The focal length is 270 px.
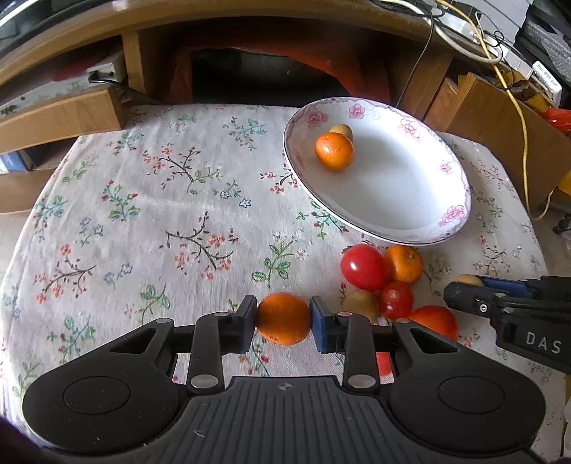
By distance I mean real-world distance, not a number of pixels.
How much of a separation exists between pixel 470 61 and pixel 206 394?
43.5 centimetres

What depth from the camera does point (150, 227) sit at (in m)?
0.192

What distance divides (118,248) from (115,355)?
143 millimetres

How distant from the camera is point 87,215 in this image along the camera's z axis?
0.186m

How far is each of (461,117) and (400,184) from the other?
0.183 metres

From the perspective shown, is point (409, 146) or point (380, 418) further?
point (409, 146)

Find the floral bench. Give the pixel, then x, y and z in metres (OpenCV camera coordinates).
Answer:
[161, 221], at (-0.098, -0.015, 0.197)

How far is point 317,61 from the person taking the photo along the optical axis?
11.29 inches

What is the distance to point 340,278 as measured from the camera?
0.638 feet

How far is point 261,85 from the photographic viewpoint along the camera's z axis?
0.341 meters

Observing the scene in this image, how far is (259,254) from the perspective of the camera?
0.643 ft

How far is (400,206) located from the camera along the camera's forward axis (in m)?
0.225

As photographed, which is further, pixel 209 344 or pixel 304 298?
pixel 304 298

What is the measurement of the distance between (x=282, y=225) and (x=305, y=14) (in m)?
0.220

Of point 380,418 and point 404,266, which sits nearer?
point 380,418

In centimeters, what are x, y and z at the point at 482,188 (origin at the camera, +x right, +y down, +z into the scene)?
(24.8, -6.5, 26.2)

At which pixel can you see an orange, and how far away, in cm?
(283, 318), 13.2 cm

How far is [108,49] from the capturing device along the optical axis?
224 mm

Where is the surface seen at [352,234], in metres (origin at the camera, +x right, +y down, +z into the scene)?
(0.056, -0.005, 0.214)
